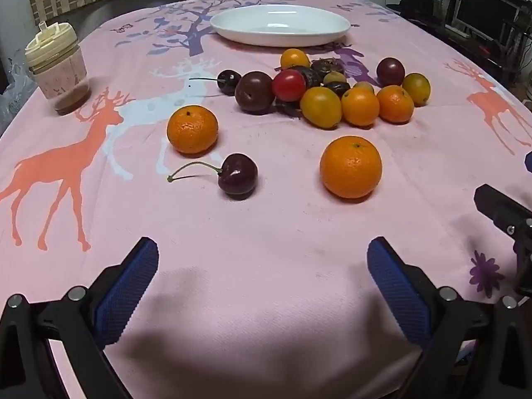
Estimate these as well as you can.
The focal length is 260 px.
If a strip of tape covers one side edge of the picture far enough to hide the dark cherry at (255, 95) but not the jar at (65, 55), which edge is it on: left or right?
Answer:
right
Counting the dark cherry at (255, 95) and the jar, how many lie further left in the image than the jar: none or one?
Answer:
none
